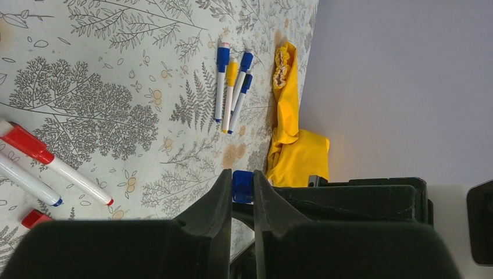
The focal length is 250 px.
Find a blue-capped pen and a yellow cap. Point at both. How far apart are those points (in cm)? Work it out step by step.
Blue-capped pen: at (247, 81), depth ≈ 41.3 cm
Yellow cap: at (231, 70), depth ≈ 36.9 cm
Gap across the image ≈ 2.4 cm
Depth gap = 41.3 - 36.9 = 4.4 cm
Distance = √(gap across the image² + depth gap²) = √(2.4² + 4.4²) = 5.0 cm
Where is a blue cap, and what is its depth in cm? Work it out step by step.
Location: (242, 175)
Opposite edges: (242, 171), (242, 202)
Apparent span = 202 - 171 = 31 px
True span ≈ 1.8 cm
Distance = focal length × true span / apparent span = 250 × 1.8 / 31 = 14.5 cm
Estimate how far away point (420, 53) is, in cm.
64.6
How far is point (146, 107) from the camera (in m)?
0.26
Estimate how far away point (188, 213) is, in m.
0.08
